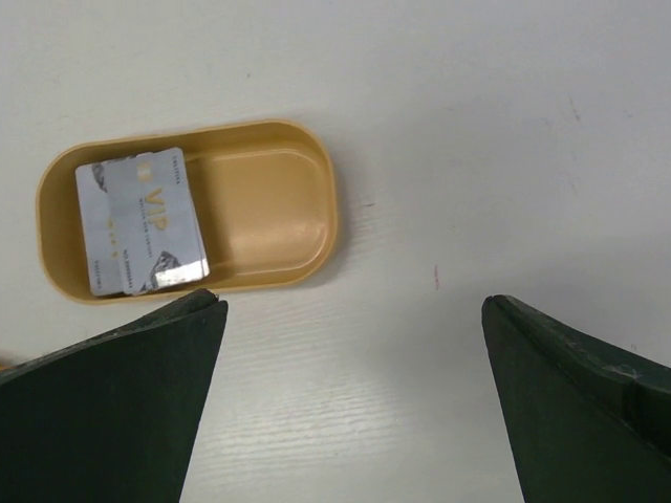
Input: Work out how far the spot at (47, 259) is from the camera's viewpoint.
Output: about 11.4 in
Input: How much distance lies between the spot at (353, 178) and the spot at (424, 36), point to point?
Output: about 4.4 in
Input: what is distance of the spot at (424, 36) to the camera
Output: about 12.2 in
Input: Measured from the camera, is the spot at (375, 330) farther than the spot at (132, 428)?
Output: yes
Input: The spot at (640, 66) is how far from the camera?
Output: about 11.6 in
